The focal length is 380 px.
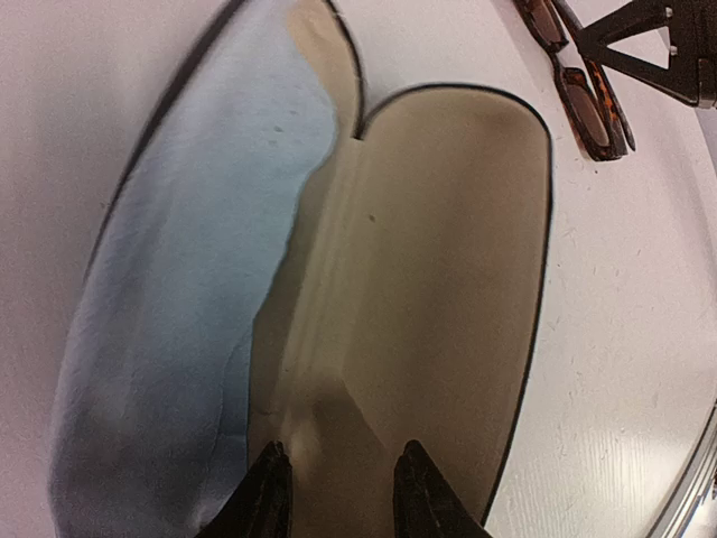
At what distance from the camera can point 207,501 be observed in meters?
0.097

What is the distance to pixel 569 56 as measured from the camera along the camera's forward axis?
0.681 ft

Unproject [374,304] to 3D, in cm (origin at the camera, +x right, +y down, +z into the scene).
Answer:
(0.8, 1.3, 12.2)

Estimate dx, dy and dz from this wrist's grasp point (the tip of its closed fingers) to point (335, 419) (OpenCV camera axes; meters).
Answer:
(-0.003, -0.004, 0.019)

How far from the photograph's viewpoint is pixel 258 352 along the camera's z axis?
0.360ft

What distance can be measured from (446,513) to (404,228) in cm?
8.9

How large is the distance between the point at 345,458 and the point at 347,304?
0.159 feet

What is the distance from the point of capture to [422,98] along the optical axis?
0.141 metres

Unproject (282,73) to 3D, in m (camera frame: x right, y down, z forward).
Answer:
(-0.024, -0.069, 0.126)

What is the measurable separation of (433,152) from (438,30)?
0.076 m

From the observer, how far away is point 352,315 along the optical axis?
0.121 m

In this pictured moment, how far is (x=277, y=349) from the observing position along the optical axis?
110mm

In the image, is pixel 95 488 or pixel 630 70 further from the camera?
pixel 630 70

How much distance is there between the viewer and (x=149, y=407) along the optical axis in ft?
0.305

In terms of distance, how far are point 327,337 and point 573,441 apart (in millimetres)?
147

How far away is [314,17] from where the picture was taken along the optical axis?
131mm

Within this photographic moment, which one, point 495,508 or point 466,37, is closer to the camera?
point 495,508

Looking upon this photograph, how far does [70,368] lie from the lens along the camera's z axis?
84 millimetres

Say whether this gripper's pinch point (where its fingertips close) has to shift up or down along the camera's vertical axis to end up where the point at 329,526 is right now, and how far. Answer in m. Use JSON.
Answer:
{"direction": "down", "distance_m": 0.024}

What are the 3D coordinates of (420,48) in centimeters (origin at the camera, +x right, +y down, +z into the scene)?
(3.2, -9.5, 14.9)

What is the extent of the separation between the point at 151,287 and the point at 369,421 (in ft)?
0.251

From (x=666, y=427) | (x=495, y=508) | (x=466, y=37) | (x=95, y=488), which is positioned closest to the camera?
(x=95, y=488)

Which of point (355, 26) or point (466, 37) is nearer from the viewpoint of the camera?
point (355, 26)

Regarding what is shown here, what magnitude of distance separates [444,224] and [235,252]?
69 mm

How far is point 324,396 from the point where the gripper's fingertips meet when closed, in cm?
2.4

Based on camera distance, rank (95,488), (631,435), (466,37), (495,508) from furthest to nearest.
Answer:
(631,435)
(466,37)
(495,508)
(95,488)

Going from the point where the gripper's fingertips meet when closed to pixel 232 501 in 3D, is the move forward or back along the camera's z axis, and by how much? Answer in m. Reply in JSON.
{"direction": "back", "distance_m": 0.030}
